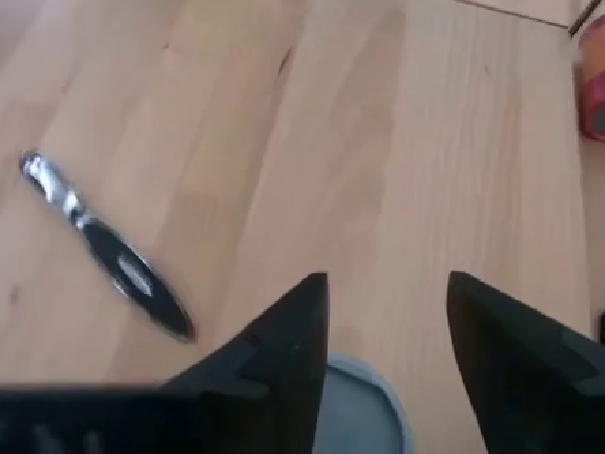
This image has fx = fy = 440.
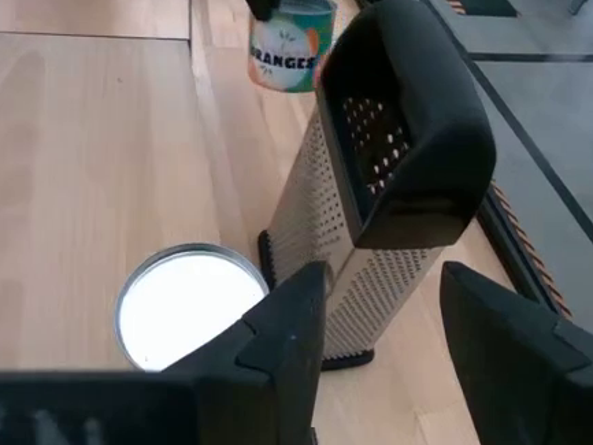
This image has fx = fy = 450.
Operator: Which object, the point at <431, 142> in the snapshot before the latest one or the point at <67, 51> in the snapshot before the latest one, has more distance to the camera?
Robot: The point at <67, 51> in the snapshot before the latest one, it's more distant.
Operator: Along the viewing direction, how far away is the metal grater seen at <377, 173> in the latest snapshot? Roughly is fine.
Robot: It's roughly 8 inches from the lens.
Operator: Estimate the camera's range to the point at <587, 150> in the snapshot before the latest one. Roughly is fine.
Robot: Depth: 13 inches.
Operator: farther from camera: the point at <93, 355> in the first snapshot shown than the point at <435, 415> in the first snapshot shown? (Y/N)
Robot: Y
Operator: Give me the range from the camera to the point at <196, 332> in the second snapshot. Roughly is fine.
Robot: It's about 8 inches away.
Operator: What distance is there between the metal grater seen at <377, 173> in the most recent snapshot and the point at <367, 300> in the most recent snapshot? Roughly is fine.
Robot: I get 3 inches.
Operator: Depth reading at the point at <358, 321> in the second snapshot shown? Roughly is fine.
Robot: The point at <358, 321> in the second snapshot shown sits about 11 inches away.
